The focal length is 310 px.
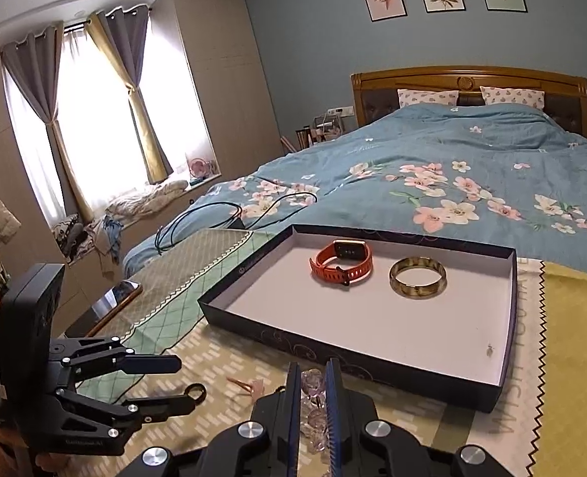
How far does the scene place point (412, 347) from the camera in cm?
23.0

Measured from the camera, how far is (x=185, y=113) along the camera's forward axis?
8.128 feet

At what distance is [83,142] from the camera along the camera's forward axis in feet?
6.468

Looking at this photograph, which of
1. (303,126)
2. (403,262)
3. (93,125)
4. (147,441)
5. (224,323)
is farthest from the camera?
(303,126)

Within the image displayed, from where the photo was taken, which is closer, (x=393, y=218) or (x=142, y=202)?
(x=393, y=218)

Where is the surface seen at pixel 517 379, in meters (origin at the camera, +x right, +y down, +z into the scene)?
(0.170, 0.098, 0.169)

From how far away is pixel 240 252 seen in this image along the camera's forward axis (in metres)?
0.477

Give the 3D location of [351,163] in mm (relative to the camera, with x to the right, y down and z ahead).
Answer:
(205, -277, 1086)

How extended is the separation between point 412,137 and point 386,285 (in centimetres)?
109.0

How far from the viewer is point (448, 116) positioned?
1622mm

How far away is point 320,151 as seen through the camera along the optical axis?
144.7 cm

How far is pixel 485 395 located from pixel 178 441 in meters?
0.233

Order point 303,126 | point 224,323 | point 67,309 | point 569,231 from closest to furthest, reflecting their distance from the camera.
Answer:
point 224,323, point 569,231, point 67,309, point 303,126

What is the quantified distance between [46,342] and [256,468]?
207 mm

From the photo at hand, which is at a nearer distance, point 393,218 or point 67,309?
point 393,218

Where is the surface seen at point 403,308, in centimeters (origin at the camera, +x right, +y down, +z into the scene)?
(10.4, 6.5, 27.5)

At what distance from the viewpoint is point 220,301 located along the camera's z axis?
34.2 centimetres

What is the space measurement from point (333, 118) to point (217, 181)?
114.4 centimetres

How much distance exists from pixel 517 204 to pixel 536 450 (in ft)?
2.229

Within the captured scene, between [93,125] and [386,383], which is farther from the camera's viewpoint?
[93,125]

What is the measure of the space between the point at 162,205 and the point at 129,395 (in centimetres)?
215.1

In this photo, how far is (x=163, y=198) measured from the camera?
87.38 inches

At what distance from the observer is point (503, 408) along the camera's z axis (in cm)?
15.3
